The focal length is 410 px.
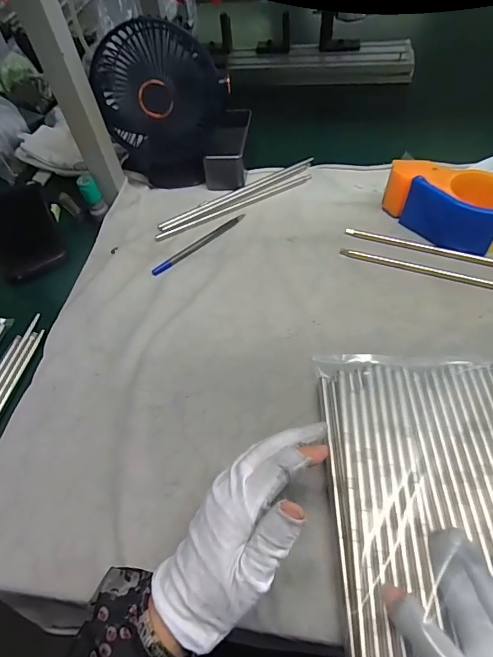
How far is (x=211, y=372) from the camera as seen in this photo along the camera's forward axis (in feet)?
1.284

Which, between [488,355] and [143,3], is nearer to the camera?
[488,355]

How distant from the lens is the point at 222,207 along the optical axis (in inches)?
21.10

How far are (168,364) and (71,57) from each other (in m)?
0.332

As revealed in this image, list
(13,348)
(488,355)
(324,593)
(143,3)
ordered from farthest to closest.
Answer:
1. (143,3)
2. (13,348)
3. (488,355)
4. (324,593)

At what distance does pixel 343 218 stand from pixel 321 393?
24.6 cm

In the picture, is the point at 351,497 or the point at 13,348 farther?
the point at 13,348

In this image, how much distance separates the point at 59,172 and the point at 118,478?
1.617 feet

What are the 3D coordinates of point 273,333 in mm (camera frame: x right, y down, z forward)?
(28, 6, 410)

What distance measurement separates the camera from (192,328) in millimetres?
424

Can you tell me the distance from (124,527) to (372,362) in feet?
0.815

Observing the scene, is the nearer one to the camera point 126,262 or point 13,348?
point 13,348

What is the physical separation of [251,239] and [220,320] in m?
0.126

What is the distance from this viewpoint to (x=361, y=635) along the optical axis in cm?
24.6

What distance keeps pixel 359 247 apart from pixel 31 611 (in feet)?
1.552

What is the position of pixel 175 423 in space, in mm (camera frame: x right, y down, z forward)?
(-64, 85, 362)

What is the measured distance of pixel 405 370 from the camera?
1.178 ft

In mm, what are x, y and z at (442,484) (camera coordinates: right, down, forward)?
(145, 115, 299)

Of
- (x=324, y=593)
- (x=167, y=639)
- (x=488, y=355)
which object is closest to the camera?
(x=167, y=639)

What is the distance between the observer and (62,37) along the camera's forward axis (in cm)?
40.1

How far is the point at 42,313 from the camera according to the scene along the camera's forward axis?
0.452 meters

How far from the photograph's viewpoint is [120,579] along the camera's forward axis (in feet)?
0.906

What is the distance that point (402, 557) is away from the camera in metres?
0.267
